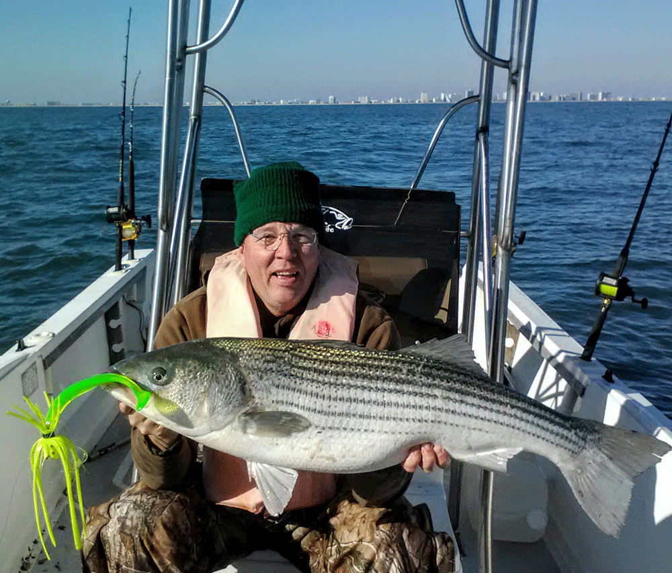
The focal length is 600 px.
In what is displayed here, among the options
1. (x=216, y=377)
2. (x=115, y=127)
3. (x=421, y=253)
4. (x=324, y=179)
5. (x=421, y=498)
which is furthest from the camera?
(x=115, y=127)

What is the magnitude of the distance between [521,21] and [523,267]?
441 inches

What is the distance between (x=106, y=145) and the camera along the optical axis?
32.2 meters

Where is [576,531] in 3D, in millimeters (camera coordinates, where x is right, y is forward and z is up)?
(1562, 3885, -1590)

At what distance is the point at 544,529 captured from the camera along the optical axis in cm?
411

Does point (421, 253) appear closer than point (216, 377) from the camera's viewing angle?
No

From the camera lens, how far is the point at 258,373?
2.42 meters

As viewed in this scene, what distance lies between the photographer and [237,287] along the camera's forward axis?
3.08 metres

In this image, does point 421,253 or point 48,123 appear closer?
point 421,253

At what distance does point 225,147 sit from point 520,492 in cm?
2154

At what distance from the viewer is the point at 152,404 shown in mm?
2314

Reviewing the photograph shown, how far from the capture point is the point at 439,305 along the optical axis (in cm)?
494

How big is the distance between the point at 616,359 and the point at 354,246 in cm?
608

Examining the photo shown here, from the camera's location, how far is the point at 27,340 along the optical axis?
4148mm

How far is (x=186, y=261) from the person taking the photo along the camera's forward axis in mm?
4336

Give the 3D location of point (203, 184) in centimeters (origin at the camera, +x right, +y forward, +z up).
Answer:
(-114, 514, 88)

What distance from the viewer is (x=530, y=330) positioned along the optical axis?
505 cm

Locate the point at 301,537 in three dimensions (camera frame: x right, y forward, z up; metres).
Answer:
(-0.18, 3.05, -1.28)

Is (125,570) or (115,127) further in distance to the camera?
(115,127)

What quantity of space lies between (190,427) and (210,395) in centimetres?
14

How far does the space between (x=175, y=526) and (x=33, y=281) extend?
11690mm

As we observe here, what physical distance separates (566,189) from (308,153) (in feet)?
31.8

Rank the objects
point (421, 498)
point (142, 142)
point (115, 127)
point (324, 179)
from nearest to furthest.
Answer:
1. point (421, 498)
2. point (324, 179)
3. point (142, 142)
4. point (115, 127)
